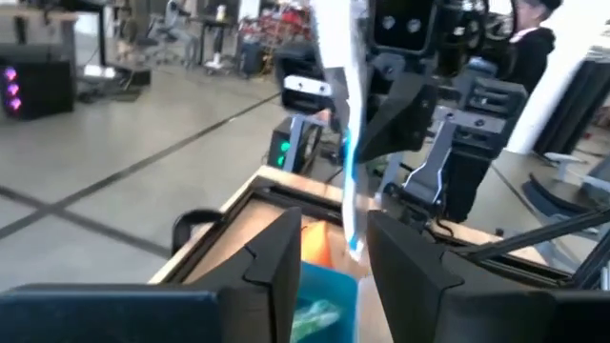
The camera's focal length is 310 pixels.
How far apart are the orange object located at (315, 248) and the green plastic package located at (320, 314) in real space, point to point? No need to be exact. ~12 centimeters
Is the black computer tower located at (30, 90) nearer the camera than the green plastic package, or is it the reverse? the green plastic package
